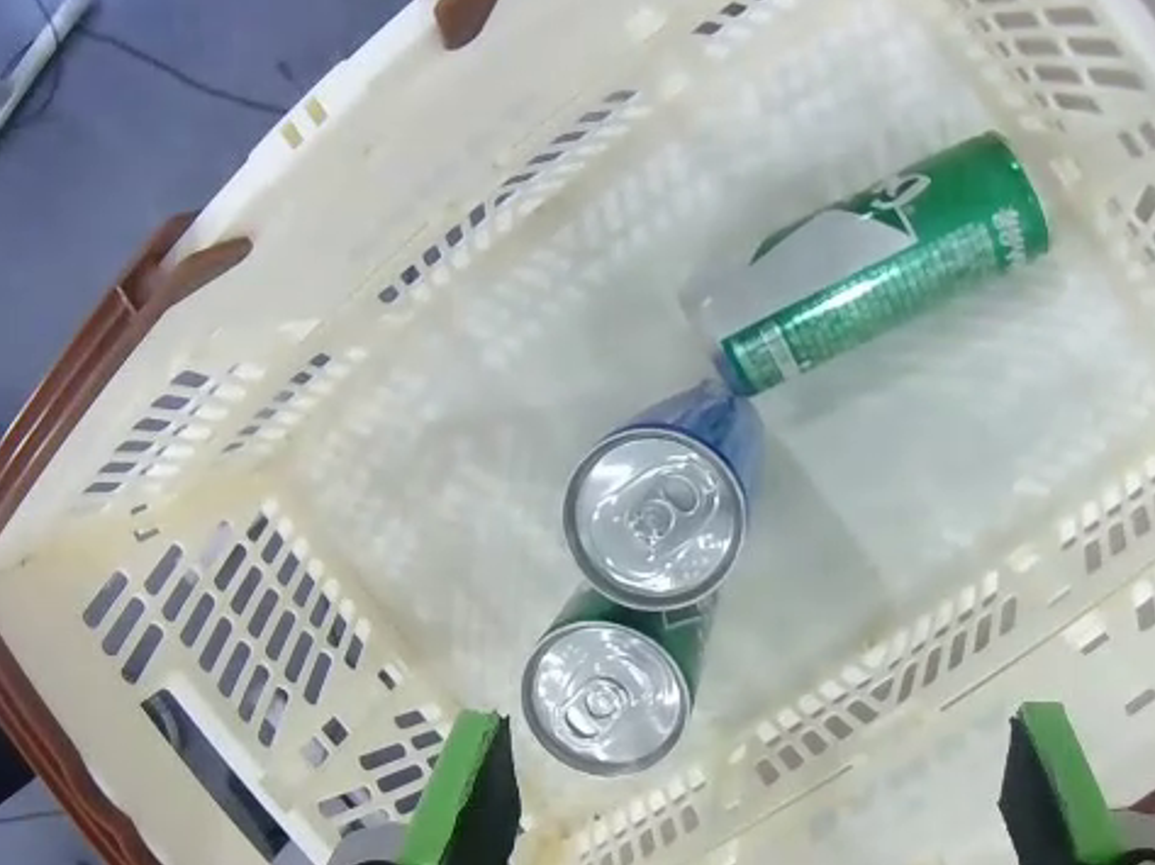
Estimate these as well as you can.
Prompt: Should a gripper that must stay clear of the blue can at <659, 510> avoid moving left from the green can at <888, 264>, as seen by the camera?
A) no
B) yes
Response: B

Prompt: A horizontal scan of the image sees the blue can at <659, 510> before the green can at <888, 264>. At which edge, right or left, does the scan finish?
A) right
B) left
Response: A

